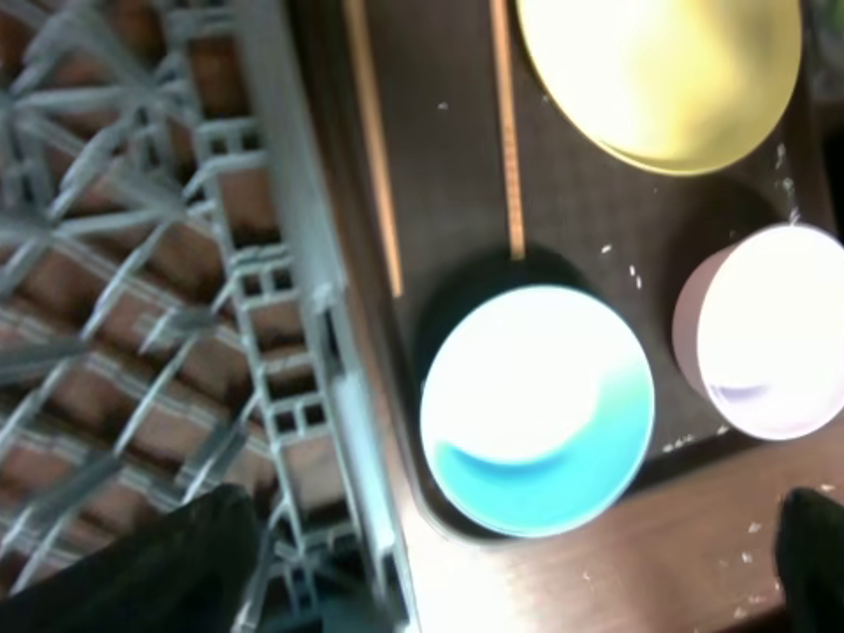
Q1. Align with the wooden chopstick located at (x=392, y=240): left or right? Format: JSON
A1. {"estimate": "left"}

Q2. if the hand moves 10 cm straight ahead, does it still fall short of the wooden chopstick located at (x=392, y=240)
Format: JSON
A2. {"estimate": true}

